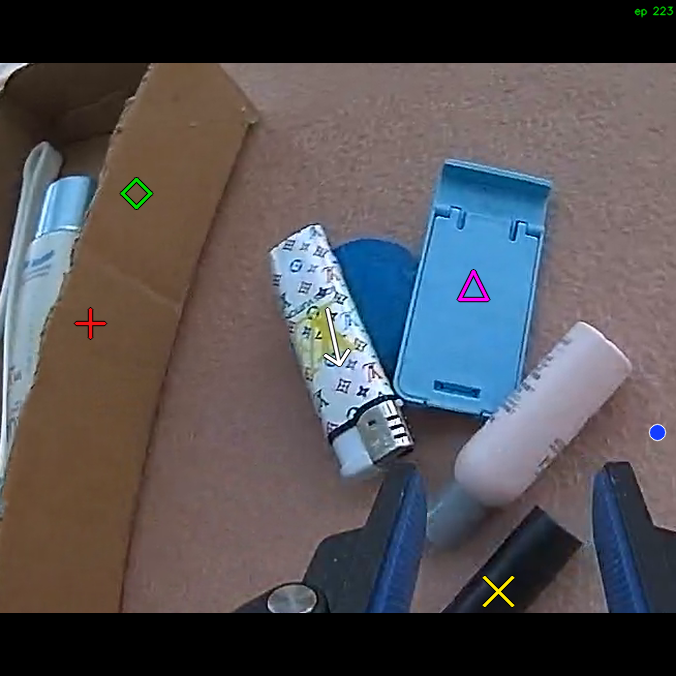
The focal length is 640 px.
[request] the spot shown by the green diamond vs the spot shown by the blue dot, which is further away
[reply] the spot shown by the green diamond
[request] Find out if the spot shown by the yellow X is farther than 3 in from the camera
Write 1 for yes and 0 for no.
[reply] 1
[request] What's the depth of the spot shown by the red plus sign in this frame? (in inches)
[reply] 8.1 in
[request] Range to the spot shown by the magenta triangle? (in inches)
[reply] 7.3 in
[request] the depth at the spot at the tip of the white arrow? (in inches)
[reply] 7.2 in
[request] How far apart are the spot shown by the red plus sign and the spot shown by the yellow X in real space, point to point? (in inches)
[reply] 6.0 in
